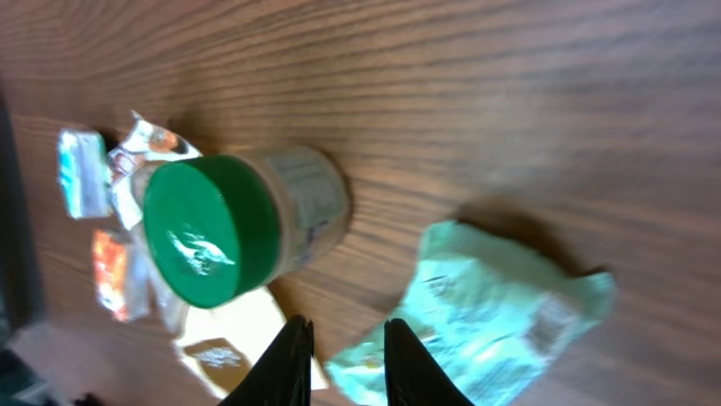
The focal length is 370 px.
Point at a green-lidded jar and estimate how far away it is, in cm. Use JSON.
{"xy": [246, 209], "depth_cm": 14.6}
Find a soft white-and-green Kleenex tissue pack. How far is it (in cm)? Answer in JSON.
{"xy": [493, 309], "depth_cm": 13.7}
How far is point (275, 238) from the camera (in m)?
0.156
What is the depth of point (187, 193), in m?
0.149
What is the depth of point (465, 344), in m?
0.142
